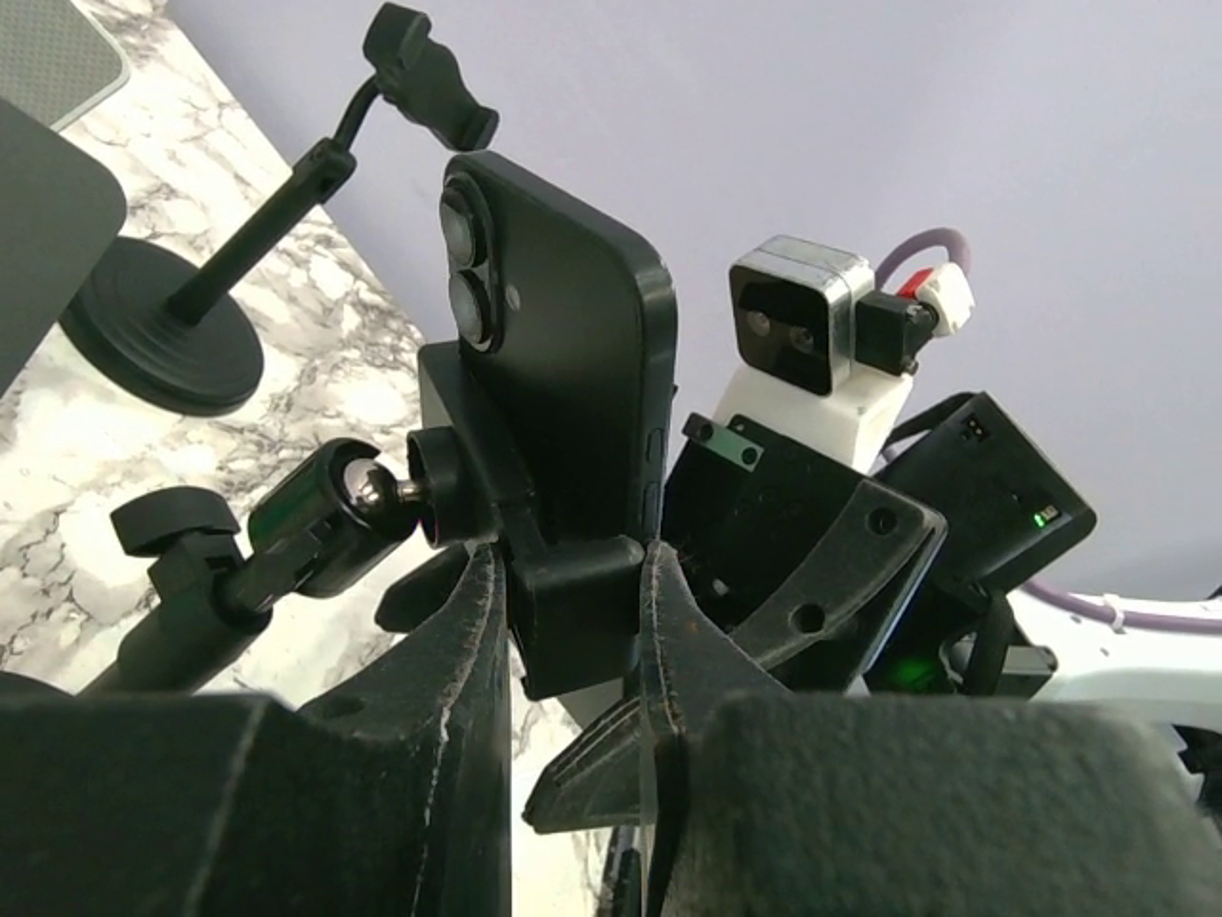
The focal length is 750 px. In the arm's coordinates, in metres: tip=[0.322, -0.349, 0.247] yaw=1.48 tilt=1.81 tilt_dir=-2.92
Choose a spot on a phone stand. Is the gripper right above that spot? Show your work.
Phone stand: pixel (155, 319)
Spot straight below the gripper: (583, 562)
Error right in the picture ≈ -0.127 m
Error up in the picture ≈ 0.259 m
Picture right, in the arm's axes = (cos(yaw), sin(yaw)) = (cos(1.48), sin(1.48)) = (0.091, 0.996)
Picture up, in the arm's axes = (-sin(yaw), cos(yaw)) = (-0.996, 0.091)
Move = error right · picture right + error up · picture up = -0.127 · (0.091, 0.996) + 0.259 · (-0.996, 0.091) = (-0.270, -0.103) m
New position = tip + move = (0.322, -0.349) + (-0.270, -0.103) = (0.052, -0.452) m
Length of the move = √((-0.270)² + (-0.103)²) = 0.289 m
Lined up (within 0.02 m)? 0.289 ≥ 0.02, so no
